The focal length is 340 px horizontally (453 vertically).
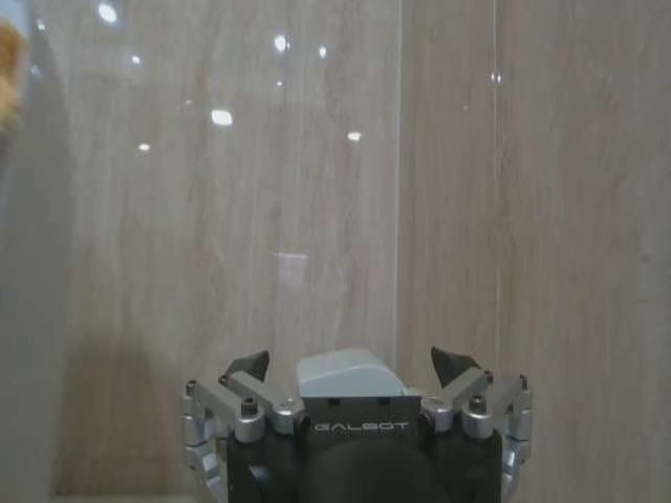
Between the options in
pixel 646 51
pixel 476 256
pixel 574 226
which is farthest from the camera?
pixel 476 256

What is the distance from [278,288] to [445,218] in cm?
22.7

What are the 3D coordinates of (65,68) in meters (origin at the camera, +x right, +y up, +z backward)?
(-0.381, 0.197, -0.469)

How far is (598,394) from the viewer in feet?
0.632

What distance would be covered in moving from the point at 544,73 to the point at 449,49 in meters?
0.189

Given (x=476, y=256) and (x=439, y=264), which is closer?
(x=476, y=256)

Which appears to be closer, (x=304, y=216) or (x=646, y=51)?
(x=646, y=51)

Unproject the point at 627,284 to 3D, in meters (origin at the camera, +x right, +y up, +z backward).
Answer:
(0.152, -0.011, -0.179)

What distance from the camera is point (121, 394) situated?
0.424 meters

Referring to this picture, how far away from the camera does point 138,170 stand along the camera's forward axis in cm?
46.6

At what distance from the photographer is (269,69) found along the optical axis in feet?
1.667

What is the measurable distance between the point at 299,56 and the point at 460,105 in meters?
0.261

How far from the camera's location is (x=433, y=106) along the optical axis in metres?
0.453

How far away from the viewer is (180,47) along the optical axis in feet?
1.620

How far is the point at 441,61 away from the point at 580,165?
0.873ft

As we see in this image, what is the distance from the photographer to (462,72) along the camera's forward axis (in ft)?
1.246

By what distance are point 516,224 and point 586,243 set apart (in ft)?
0.228

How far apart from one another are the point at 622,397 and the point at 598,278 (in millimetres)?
50

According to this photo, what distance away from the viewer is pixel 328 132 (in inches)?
19.94

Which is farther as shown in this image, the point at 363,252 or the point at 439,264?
the point at 363,252

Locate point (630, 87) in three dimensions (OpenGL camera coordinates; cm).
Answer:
(15.9, 7.0, -18.5)

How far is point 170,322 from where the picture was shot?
445 mm

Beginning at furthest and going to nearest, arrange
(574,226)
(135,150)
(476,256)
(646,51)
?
1. (135,150)
2. (476,256)
3. (574,226)
4. (646,51)
